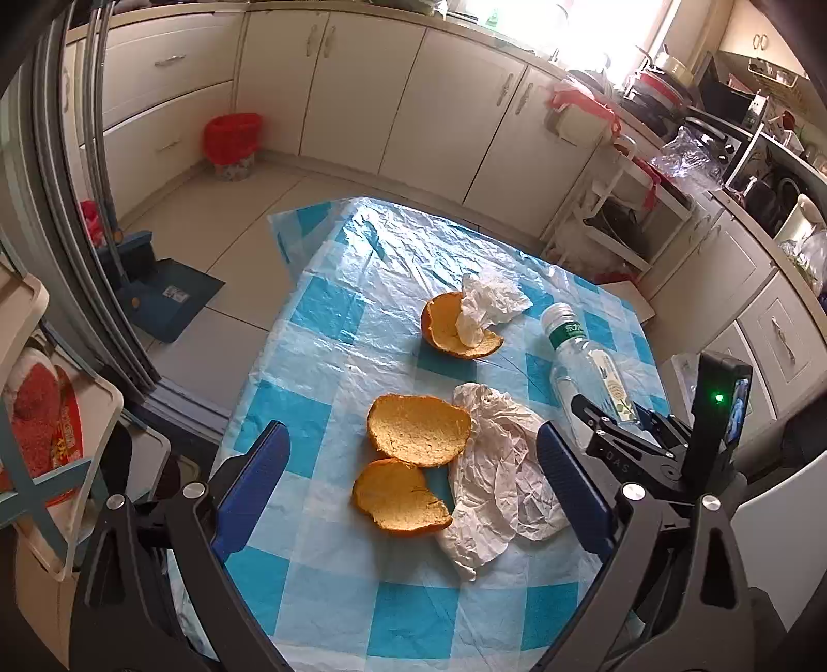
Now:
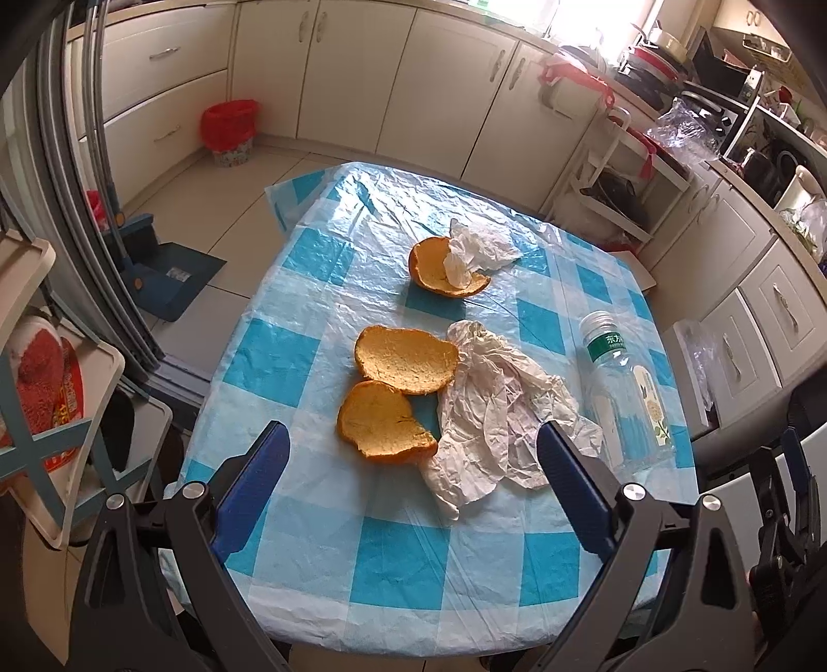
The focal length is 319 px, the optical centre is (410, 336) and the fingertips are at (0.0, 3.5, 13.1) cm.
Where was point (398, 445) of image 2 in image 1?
[413, 517]
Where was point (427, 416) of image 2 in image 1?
[439, 485]
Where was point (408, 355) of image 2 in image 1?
[420, 423]
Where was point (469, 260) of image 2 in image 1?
[481, 317]
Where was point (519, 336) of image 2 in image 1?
[528, 395]
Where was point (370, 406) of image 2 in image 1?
[385, 479]
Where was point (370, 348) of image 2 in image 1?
[383, 417]
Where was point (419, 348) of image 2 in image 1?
[432, 415]
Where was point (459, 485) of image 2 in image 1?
[475, 550]
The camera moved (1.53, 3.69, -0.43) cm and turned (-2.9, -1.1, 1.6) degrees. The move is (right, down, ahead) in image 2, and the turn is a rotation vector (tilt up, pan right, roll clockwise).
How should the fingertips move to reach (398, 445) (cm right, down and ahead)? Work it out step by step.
Same point in image 1: (413, 517)
Lens distortion: too large to triangulate
Depth by eye: about 19.0 cm
Right of the camera: about -0.8 cm
Down from the camera: about 6.8 cm
Offset = (right, down, depth) - fingertips = (-0.8, 6.8, 19.0) - (0.0, 3.5, 13.1) = (-0.8, 3.3, 5.9) cm
Would closing now pinch that exact spot? no
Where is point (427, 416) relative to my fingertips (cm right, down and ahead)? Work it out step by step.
Same point in image 1: (439, 485)
Lens distortion: too large to triangulate
Depth by eye: about 21.5 cm
Right of the camera: about 1.2 cm
Down from the camera: about 5.6 cm
Offset = (right, down, depth) - fingertips = (1.2, 5.6, 21.5) - (0.0, 3.5, 13.1) = (1.2, 2.1, 8.4) cm
Would closing now pinch that exact spot? no
